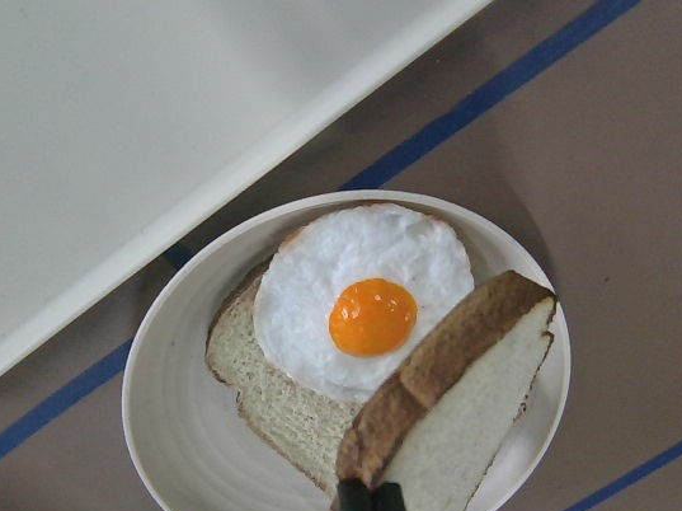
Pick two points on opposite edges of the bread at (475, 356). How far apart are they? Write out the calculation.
Physical size ~ 7.0 cm
Opposite edges: (398, 482), (524, 277)
Size in pixels = sqrt((524 - 398)**2 + (482 - 277)**2) = 241 px
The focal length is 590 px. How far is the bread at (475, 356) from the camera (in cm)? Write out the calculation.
Distance from the camera = focal length * physical size / size in pixels = 590 * 7.0 / 241 = 17.1 cm
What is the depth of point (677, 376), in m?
0.312
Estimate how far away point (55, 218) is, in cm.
23.1
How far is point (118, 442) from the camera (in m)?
0.280
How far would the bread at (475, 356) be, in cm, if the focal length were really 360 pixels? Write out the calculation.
Distance from the camera = focal length * physical size / size in pixels = 360 * 7.0 / 241 = 10.5 cm
